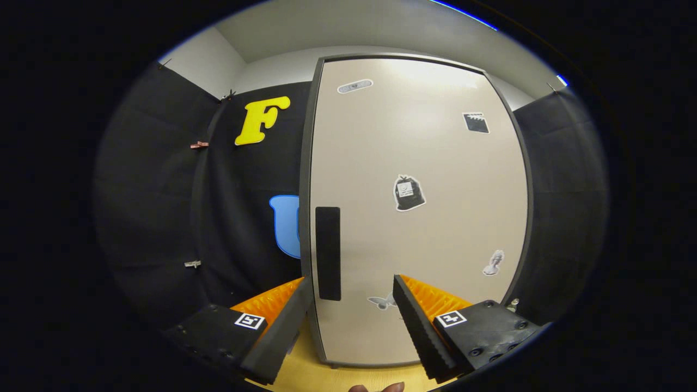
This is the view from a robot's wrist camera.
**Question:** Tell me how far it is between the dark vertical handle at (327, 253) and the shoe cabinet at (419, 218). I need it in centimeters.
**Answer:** 14.1 cm

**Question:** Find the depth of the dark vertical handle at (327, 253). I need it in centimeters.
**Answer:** 24.5 cm

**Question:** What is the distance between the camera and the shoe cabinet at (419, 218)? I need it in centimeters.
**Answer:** 23.2 cm

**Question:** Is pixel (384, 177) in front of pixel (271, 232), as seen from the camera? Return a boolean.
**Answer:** true

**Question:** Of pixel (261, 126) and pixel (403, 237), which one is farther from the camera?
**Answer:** pixel (261, 126)

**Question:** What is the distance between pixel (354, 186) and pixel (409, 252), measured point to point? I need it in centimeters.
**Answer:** 13.2 cm

